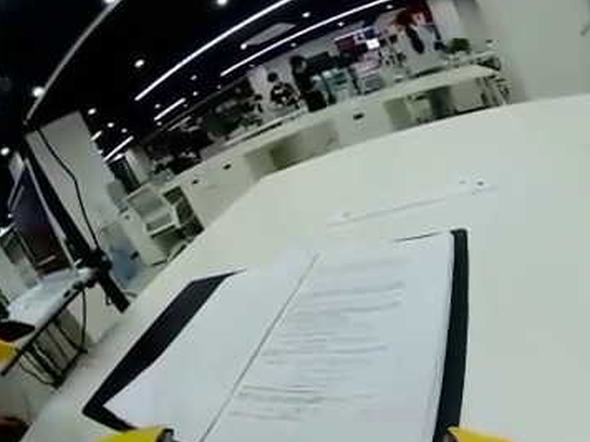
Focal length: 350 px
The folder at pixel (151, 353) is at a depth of 45.2 centimetres.
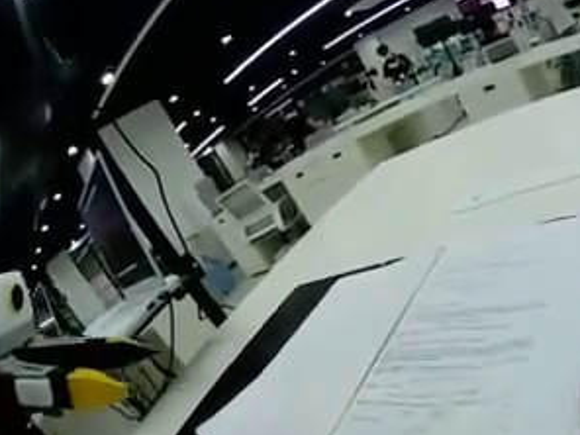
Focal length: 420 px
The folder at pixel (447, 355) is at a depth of 27.6 centimetres.
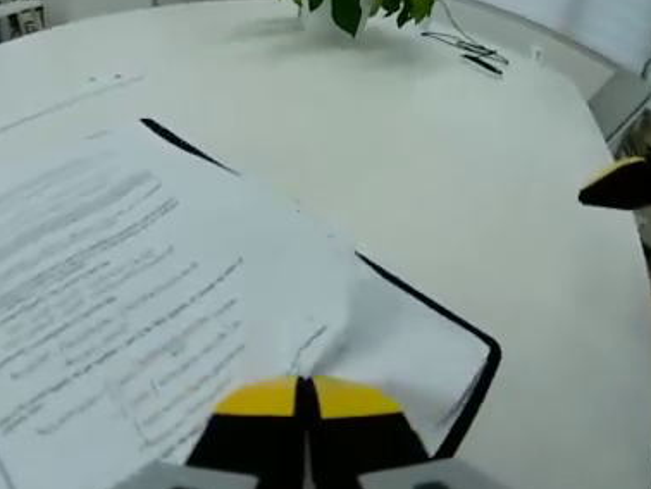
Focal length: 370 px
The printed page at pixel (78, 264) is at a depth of 14.8 centimetres.
